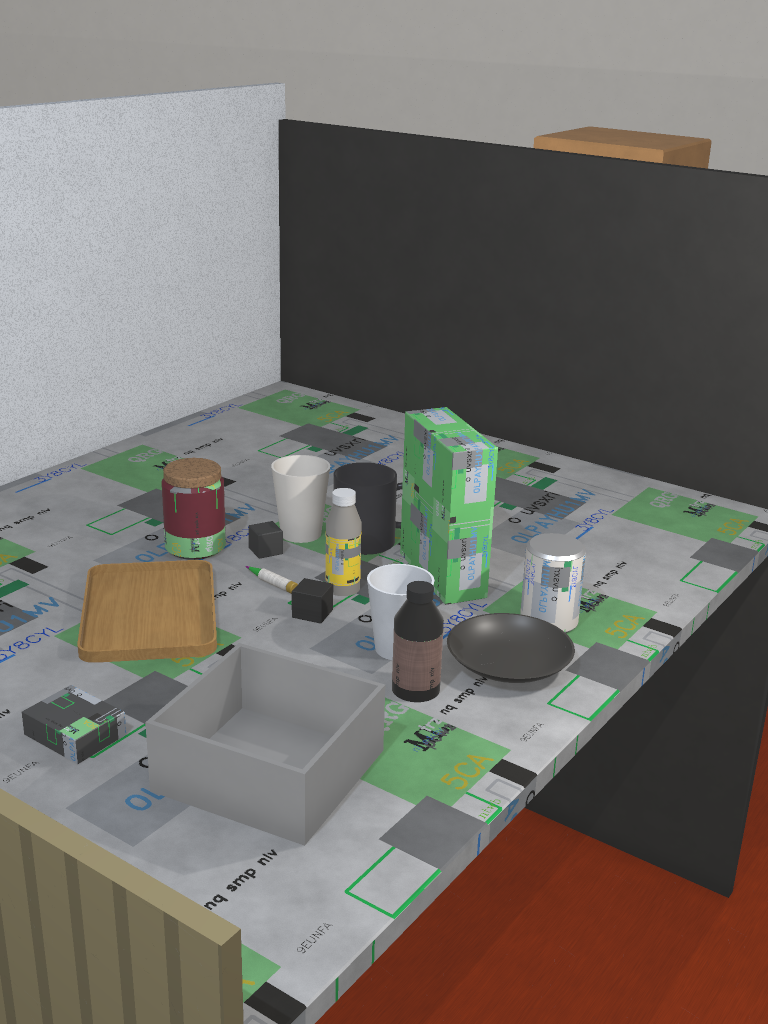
(1) What depth does the camera see the box near (448, 502) at?
Solution: Approximately 1.52 m.
(2) Looking at this photo, what's the depth of the block near (312, 600)?
Solution: Approximately 1.51 m.
(3) Which one is closer to the lens, the surface at (149, 741) or the marker near (273, 579), in this image?
Solution: The surface at (149, 741).
